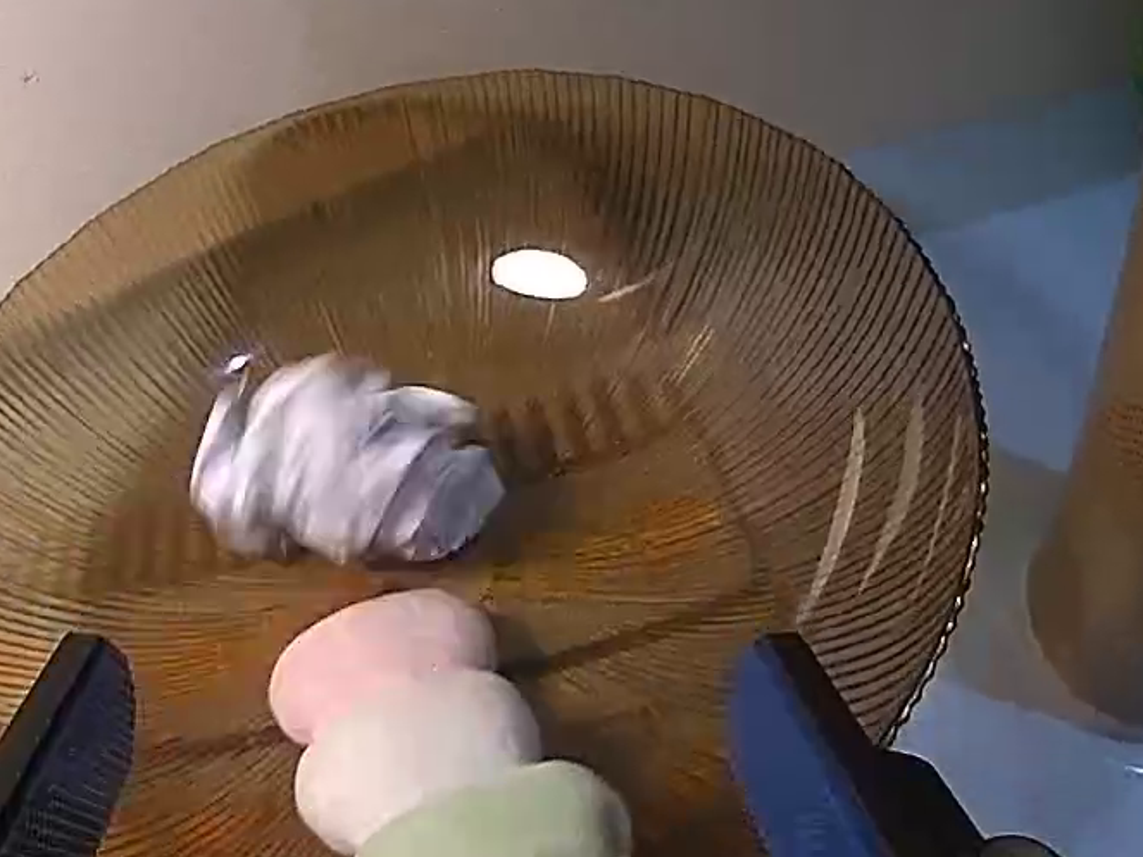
If someone accidentally deleted half the image and the crumpled paper ball survived, which half went, right or left? Return JSON.
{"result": "right"}
After a horizontal flip (left swapped with right), which half of the image would the crumpled paper ball be in, right or left? Return JSON.
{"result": "right"}
